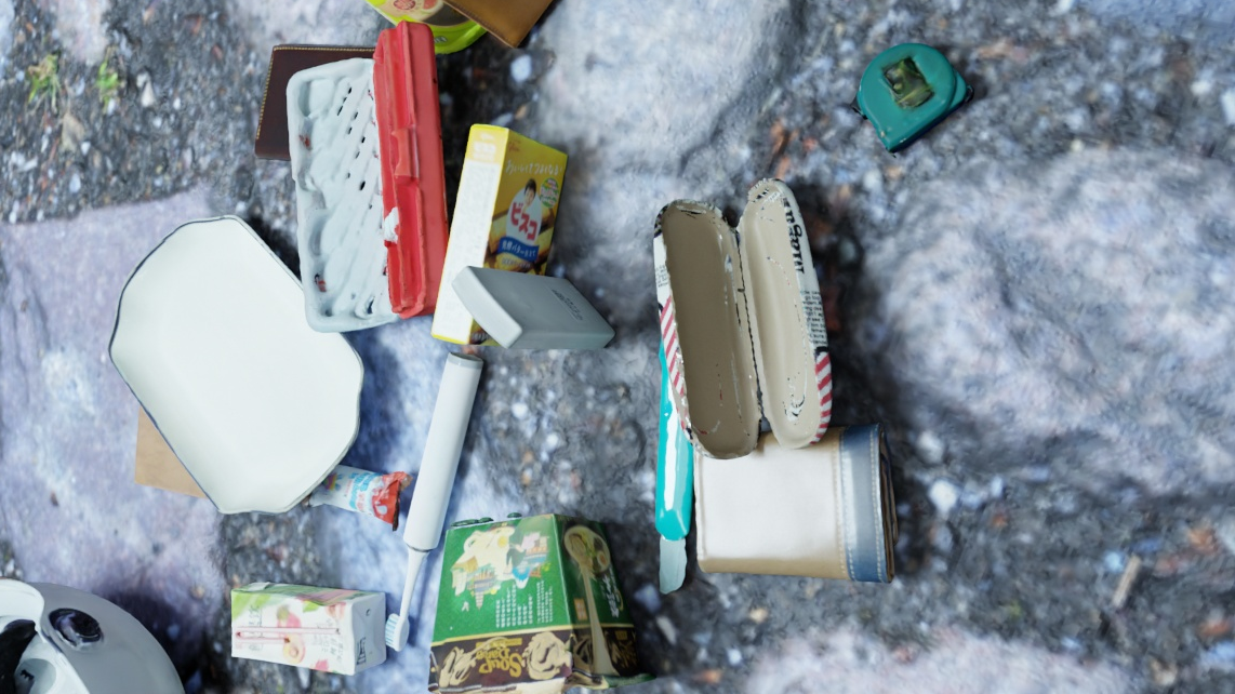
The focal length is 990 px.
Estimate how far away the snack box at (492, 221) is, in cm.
66.0
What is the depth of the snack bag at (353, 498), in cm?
74.3
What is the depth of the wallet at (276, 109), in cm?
78.2
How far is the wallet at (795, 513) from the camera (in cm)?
59.2
